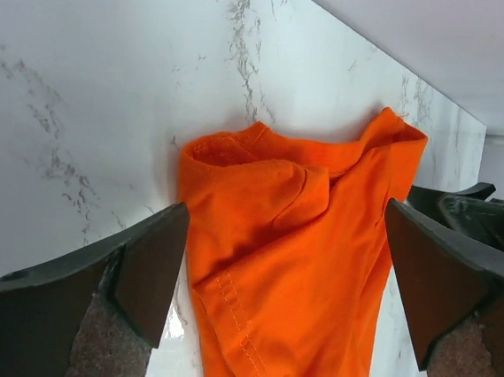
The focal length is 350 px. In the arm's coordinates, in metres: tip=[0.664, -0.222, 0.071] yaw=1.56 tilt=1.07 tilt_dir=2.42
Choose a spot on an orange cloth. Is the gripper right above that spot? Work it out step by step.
Orange cloth: at (290, 262)
Going straight down, the gripper lands at: (237, 198)
Offset right in the picture ≈ 0.036 m
Offset up in the picture ≈ -0.045 m
Picture right, in the arm's axes = (cos(yaw), sin(yaw)) = (cos(1.56), sin(1.56)) = (0.011, 1.000)
Picture up, in the arm's axes = (-sin(yaw), cos(yaw)) = (-1.000, 0.011)
Move = offset right × picture right + offset up × picture up = 0.036 × (0.011, 1.000) + (-0.045) × (-1.000, 0.011) = (0.045, 0.036) m
Goal = tip + move = (0.664, -0.222) + (0.045, 0.036) = (0.709, -0.186) m
Length of the move = √(0.045² + 0.036²) = 0.058 m
Lined up (within 0.02 m)? 0.058 ≥ 0.02, so no
